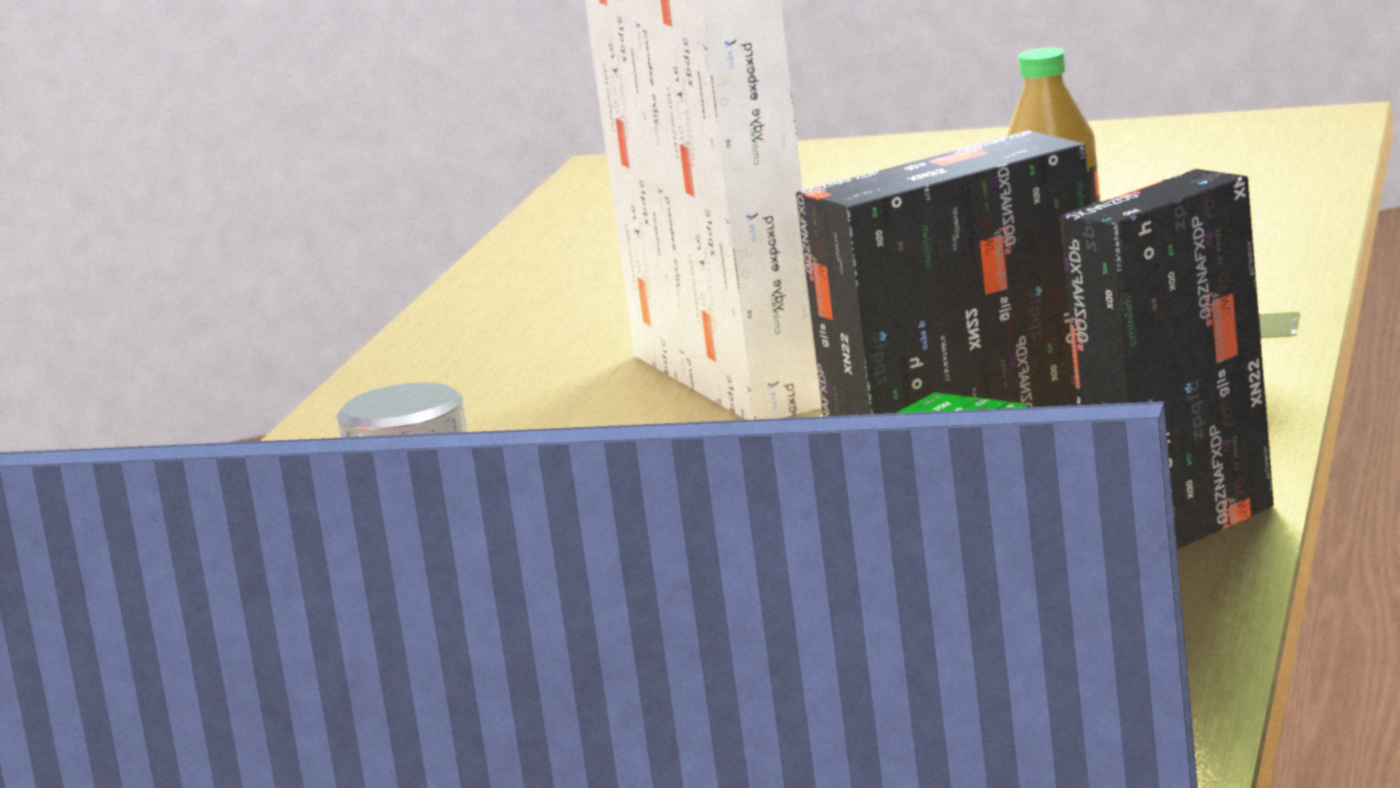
**Question:** Depth to the box at (945, 277), please. Report lengths in metres. A rough figure will do. Number only.
**Answer:** 1.9

**Question:** From where the camera stands, is point (801, 346) or point (175, 418) closer?
**Answer:** point (801, 346)

**Question:** I need to know: is point (676, 478) nearer the camera than point (776, 383) is?
**Answer:** Yes

**Question:** How far would I have to move to get from point (1318, 281) to the box at (945, 277) in a straight line? Report lengths in metres. A rough figure will do. Number only.
**Answer:** 0.5

**Question:** Estimate how far from the lens point (1318, 281) is. Report lengths in metres. A rough figure will do. Number only.
**Answer:** 2.3

**Question:** Which is the more faraway one, point (352, 62) or point (1275, 384)?
**Answer:** point (352, 62)

